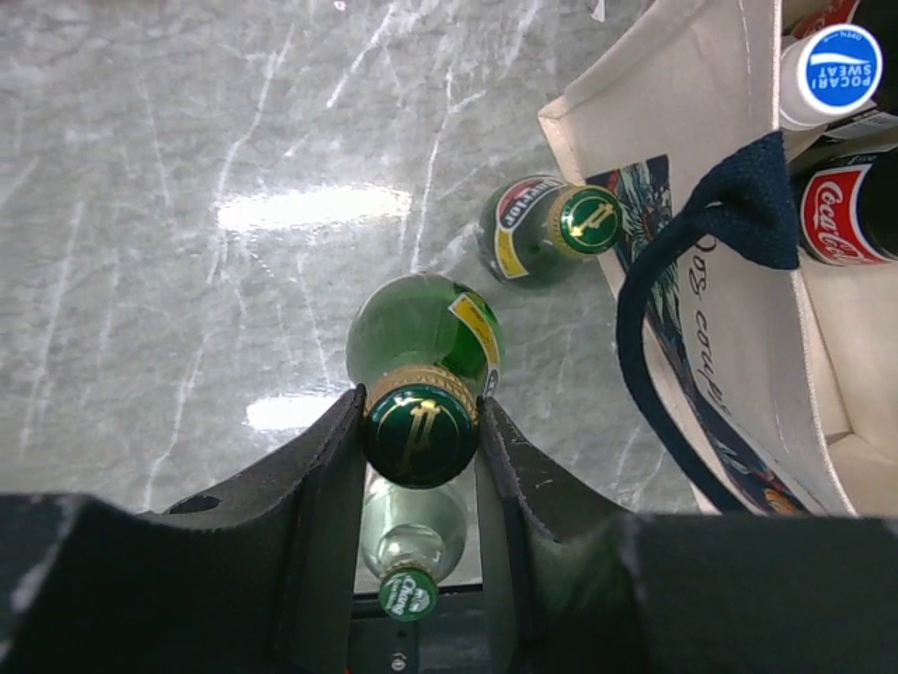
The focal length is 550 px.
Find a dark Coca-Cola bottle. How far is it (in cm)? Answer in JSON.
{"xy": [846, 195], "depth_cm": 25.9}
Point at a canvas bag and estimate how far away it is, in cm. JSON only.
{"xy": [783, 427], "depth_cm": 18.7}
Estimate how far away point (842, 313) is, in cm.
38.8
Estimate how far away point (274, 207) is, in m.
0.388
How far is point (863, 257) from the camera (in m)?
0.269
